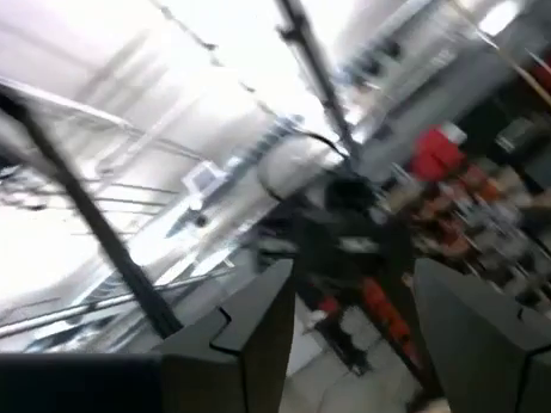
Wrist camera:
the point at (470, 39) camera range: 4751 millimeters
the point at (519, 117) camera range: 4399 millimeters
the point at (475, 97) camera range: 4648 millimeters
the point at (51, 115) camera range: 2768 millimeters
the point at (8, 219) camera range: 3060 millimeters
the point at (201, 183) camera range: 4524 millimeters
